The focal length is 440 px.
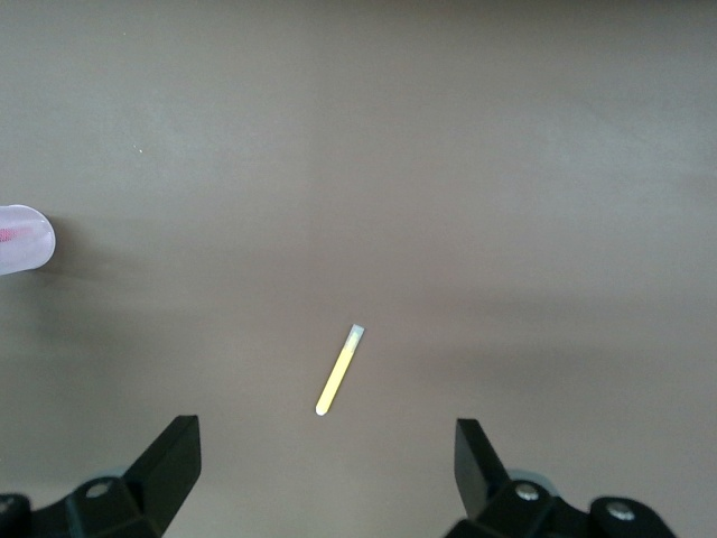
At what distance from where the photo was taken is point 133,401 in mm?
584

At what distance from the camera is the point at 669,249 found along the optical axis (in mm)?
558

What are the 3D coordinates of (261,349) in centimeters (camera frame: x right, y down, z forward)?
(-13.2, 10.4, 57.4)

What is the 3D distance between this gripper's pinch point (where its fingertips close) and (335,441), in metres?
0.465

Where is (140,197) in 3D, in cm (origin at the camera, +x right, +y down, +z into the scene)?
(-27.8, -9.2, 54.3)

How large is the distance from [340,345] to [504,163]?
314mm

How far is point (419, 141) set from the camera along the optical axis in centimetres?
53.6

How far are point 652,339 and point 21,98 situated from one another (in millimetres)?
861

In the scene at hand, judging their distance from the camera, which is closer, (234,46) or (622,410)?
(234,46)

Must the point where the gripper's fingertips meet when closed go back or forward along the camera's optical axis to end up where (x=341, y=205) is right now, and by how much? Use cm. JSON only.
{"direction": "forward", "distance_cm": 38.3}

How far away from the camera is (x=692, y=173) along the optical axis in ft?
1.784

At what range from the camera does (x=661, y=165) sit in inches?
21.33

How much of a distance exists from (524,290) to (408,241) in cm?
16.6

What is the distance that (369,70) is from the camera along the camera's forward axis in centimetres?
52.3

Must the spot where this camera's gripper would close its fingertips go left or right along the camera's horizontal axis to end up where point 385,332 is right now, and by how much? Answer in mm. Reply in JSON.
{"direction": "right", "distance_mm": 43}

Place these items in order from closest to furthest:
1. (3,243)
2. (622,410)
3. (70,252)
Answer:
(3,243), (70,252), (622,410)

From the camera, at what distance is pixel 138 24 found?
513mm

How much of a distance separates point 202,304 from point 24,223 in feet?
0.736

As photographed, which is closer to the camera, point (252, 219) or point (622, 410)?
point (252, 219)

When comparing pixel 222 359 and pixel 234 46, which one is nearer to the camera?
pixel 234 46

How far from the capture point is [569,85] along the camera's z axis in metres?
0.527

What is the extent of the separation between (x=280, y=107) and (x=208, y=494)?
1.752 feet

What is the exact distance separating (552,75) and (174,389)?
24.84 inches

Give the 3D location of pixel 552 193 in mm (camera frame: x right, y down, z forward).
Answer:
(242, -98, 546)

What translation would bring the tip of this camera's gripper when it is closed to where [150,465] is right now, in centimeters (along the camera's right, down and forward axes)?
(-4.7, -0.6, -4.6)

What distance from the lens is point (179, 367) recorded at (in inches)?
22.73

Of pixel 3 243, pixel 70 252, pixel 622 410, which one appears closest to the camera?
pixel 3 243
